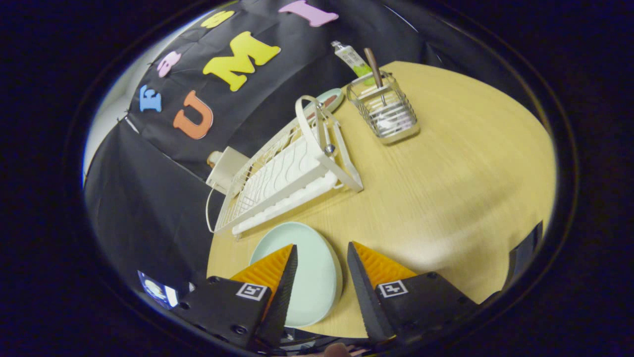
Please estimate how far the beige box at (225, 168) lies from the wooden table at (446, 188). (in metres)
0.684 metres
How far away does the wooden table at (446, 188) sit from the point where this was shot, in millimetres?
142 millimetres
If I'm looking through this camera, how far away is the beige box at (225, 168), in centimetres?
56.3 centimetres
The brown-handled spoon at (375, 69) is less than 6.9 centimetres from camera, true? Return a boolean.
false
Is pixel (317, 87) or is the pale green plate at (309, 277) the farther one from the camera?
pixel (317, 87)
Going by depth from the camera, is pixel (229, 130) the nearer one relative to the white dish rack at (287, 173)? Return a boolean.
false
